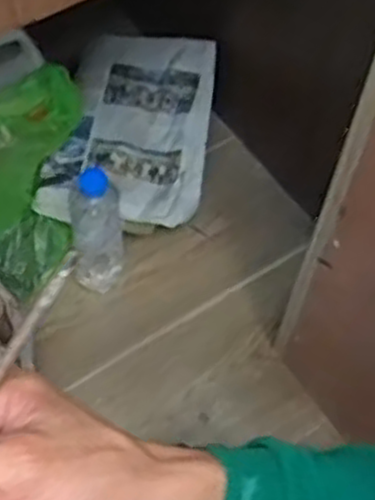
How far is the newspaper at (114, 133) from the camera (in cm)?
103.5
